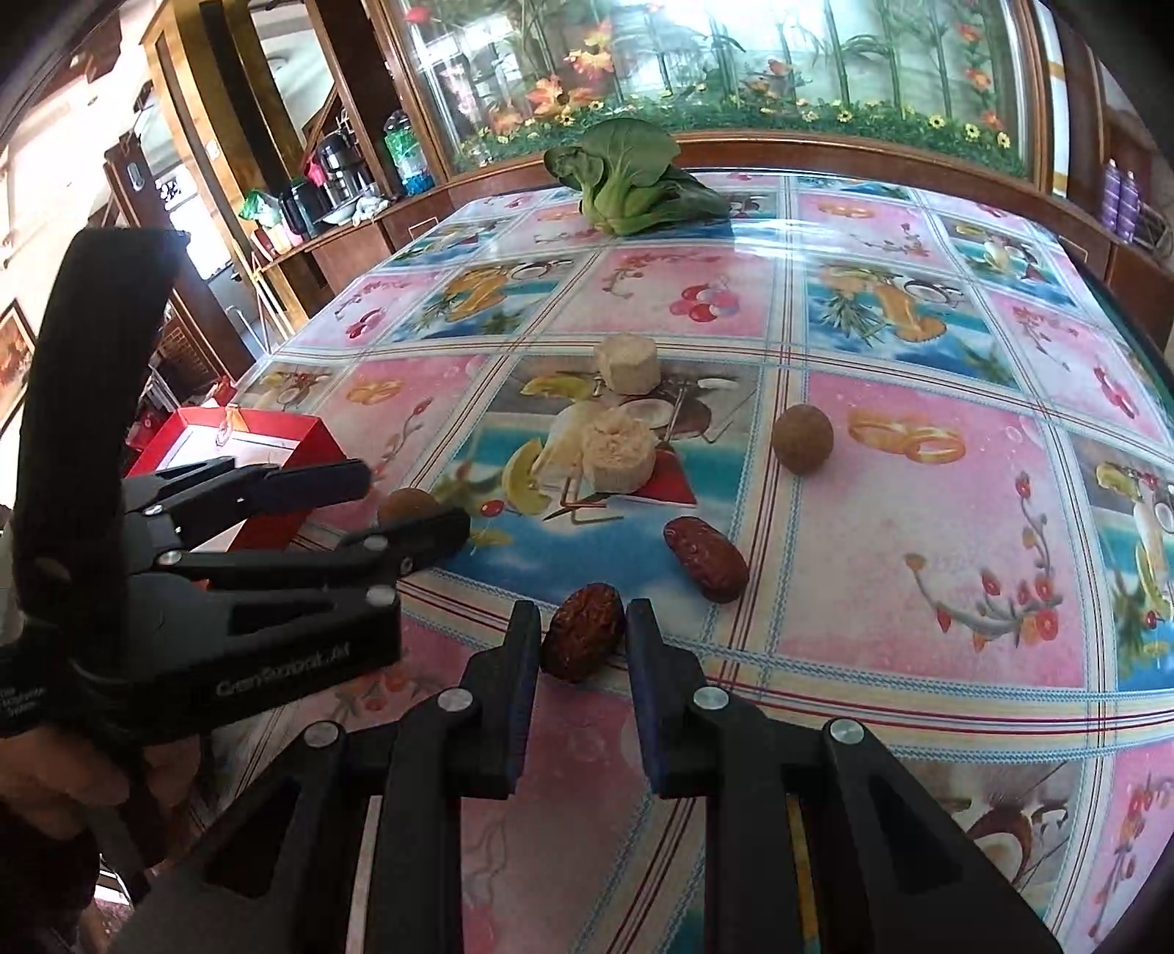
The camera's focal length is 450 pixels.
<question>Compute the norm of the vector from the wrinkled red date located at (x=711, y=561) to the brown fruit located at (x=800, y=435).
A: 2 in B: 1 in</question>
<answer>A</answer>
